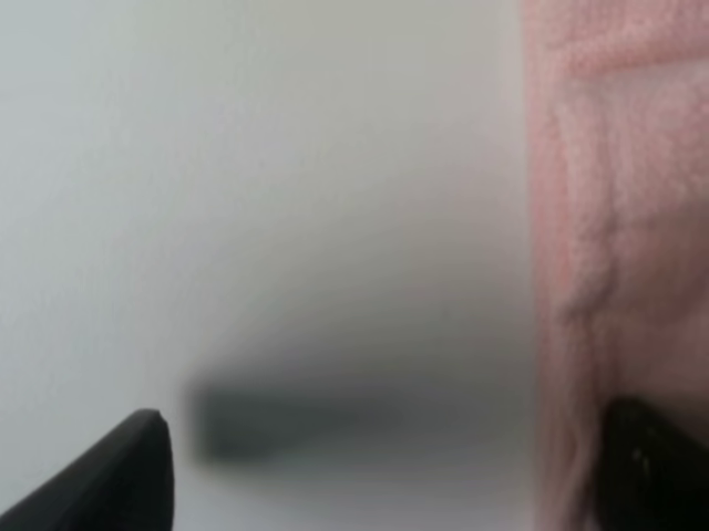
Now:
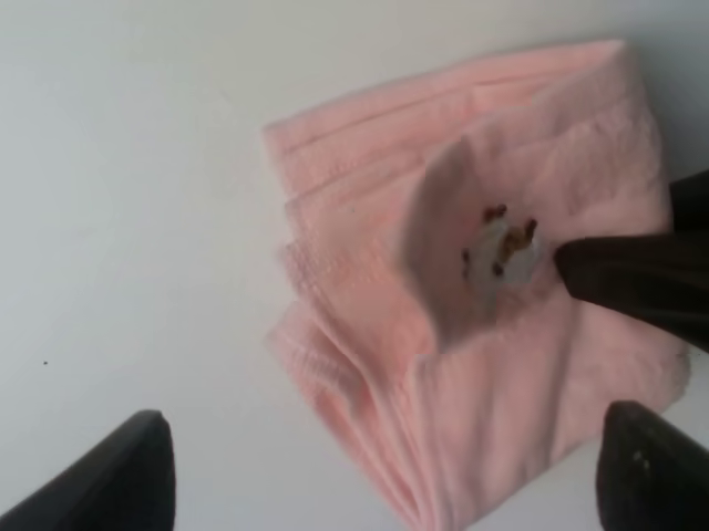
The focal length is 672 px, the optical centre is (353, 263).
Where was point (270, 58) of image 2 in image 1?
out of view
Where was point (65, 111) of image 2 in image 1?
out of view
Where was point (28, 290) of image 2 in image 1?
out of view
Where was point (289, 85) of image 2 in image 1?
out of view
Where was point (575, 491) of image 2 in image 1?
out of view
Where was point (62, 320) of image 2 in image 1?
out of view
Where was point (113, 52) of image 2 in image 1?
out of view
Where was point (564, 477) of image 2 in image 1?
out of view
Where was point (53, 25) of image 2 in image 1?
out of view
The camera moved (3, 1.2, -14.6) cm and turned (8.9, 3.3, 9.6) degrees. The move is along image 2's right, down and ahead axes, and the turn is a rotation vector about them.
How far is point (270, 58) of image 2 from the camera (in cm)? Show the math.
Match in image 1: out of view, so can't triangulate
Estimated depth ≈ 22.8 cm
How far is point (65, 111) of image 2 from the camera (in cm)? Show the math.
Match in image 1: out of view, so can't triangulate
Estimated depth ≈ 22.9 cm
